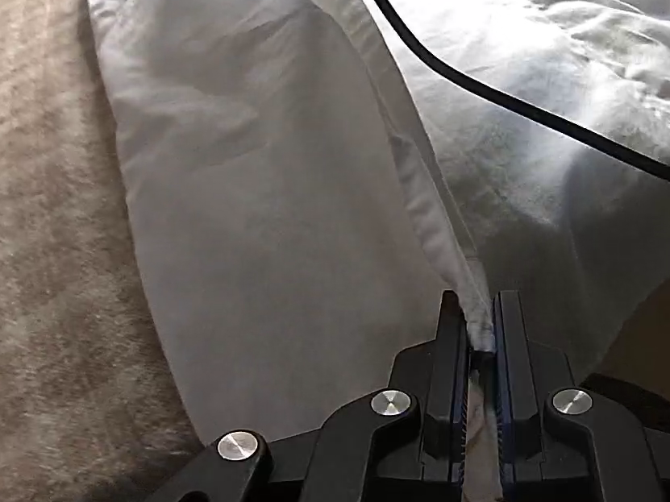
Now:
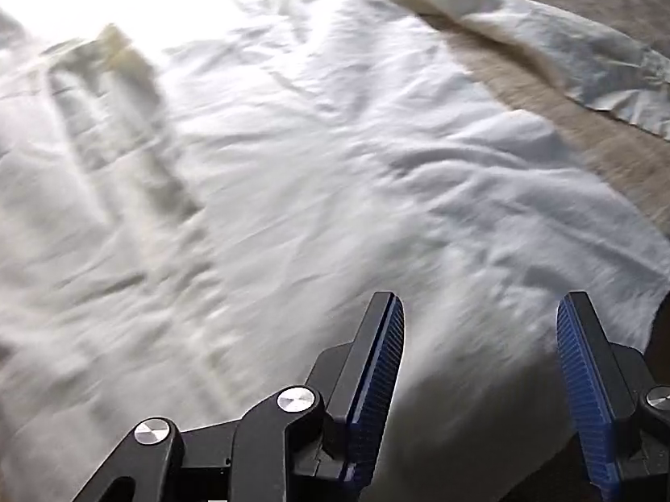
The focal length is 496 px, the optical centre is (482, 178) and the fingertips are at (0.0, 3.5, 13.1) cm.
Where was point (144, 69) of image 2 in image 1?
out of view
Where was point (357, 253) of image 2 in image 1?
[519, 54]
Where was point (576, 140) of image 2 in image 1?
out of view
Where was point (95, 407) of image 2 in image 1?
[269, 159]
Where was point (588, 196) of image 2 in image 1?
out of view
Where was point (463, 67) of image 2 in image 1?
out of view
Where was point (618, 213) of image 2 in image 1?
out of view
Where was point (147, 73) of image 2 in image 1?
out of view
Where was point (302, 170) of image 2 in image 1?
[456, 0]
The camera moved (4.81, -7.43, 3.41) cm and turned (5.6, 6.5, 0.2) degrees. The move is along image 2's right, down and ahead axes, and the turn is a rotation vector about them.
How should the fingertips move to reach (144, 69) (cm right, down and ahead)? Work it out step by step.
Match in image 1: out of view, so can't triangulate
Depth ≈ 24.4 cm
Right of the camera ≈ -20.4 cm
Down from the camera ≈ -6.6 cm
Offset = (right, down, depth) − fingertips = (-20.4, -6.6, 24.4) − (0.0, 3.5, 13.1) = (-20.4, -10.1, 11.3) cm
Would the fingertips close on that exact spot? no
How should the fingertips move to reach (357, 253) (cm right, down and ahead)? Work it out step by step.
Match in image 1: (519, 54)
Lens distortion: small
With the camera's turn undone = (519, 54) rotated by (-5.6, -6.5, -0.2) degrees = (462, 105)
Parallax in y = 105 − 253 = -148 px
Pixels from centre = 105 − 178 = -73 px
Depth = (focal length × move down − pixels from centre × move ahead) / parallax = (496 × (-7.43) − (-73) × 3.41) / (-148) = (-3685.28 − (-248.93)) / (-148) = -3436.35 / (-148) = 23.2 cm
Right of the camera ≈ -6.0 cm
Down from the camera ≈ 3.6 cm
Offset = (right, down, depth) − fingertips = (-6.0, 3.6, 23.2) − (0.0, 3.5, 13.1) = (-6.0, 0.1, 10.1) cm
Would the fingertips close on that exact spot? no
